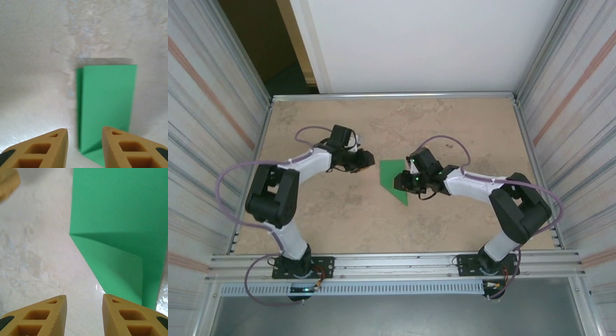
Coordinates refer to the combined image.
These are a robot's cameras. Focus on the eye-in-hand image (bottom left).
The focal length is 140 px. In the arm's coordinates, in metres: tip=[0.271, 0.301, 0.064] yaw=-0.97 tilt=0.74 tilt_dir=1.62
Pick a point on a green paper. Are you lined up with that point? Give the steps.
Green paper: pixel (127, 220)
Where the gripper would land if it went straight down: (118, 281)
Offset right in the image ≈ 0.008 m
Offset up in the image ≈ 0.058 m
Image right, in the arm's axes = (cos(yaw), sin(yaw)) = (cos(-0.97), sin(-0.97)) = (0.565, -0.825)
Image up, in the arm's axes = (-sin(yaw), cos(yaw)) = (0.825, 0.565)
Move = offset right * image right + offset up * image up = 0.008 * (0.565, -0.825) + 0.058 * (0.825, 0.565) = (0.052, 0.026) m
Goal = tip + move = (0.271, 0.301) + (0.052, 0.026) = (0.323, 0.327) m
Length of the move = sqrt(0.052^2 + 0.026^2) = 0.058 m
Lined up (within 0.02 m)? 0.058 >= 0.02, so no
